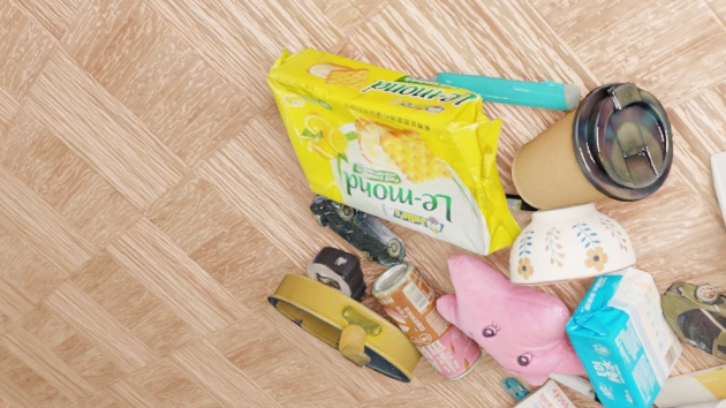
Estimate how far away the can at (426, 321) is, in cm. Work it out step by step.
Edge pixels: (386, 269), (468, 374)
Physical size across the line of sight: about 15.2 cm
Size in pixels = sqrt((468 - 386)^2 + (374 - 269)^2) = 133 px
Focal length: about 1060 px
Distance from the camera = focal length * physical size / size in pixels = 1060 * 15.2 / 133 = 121.1 cm
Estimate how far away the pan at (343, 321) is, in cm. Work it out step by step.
Edge pixels: (279, 283), (414, 370)
Physical size across the line of sight: about 18.1 cm
Size in pixels = sqrt((414 - 279)^2 + (370 - 283)^2) = 161 px
Distance from the camera = focal length * physical size / size in pixels = 1060 * 18.1 / 161 = 119.2 cm
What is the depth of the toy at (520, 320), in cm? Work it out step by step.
Edge pixels: (450, 294), (585, 375)
Physical size across the line of sight: about 16.3 cm
Size in pixels = sqrt((585 - 450)^2 + (375 - 294)^2) = 157 px
Distance from the camera = focal length * physical size / size in pixels = 1060 * 16.3 / 157 = 110.1 cm
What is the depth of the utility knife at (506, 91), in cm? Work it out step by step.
Edge pixels: (435, 81), (580, 99)
Physical size across the line of sight: about 12.4 cm
Size in pixels = sqrt((580 - 435)^2 + (99 - 81)^2) = 146 px
Distance from the camera = focal length * physical size / size in pixels = 1060 * 12.4 / 146 = 90.0 cm
